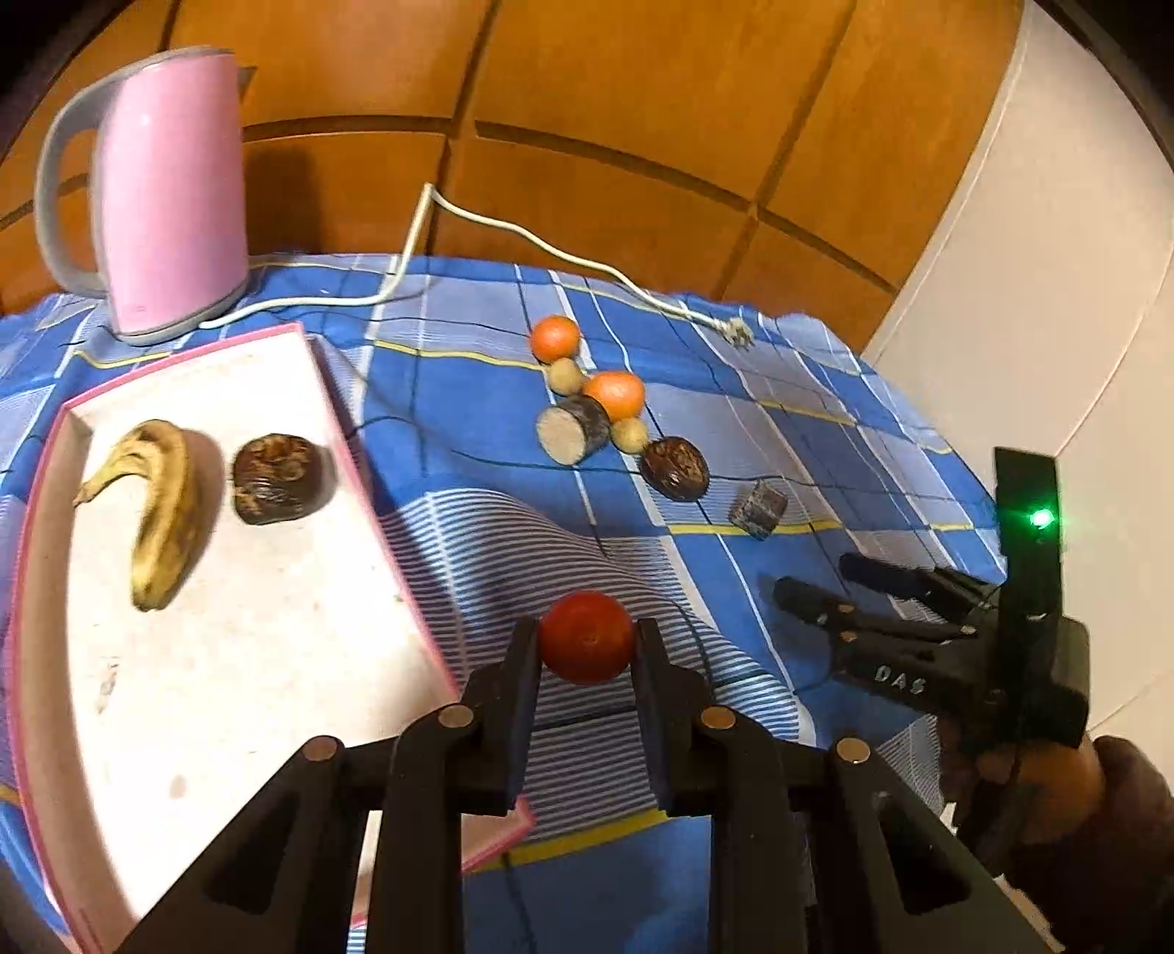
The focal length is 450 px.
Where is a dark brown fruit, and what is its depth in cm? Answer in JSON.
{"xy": [674, 465], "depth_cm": 26.2}
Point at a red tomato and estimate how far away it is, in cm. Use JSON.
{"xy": [585, 634], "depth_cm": 11.1}
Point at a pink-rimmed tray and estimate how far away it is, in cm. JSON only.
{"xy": [348, 641], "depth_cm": 15.1}
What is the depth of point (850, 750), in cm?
6.0
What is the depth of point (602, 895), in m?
0.116
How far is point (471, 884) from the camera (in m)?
0.108
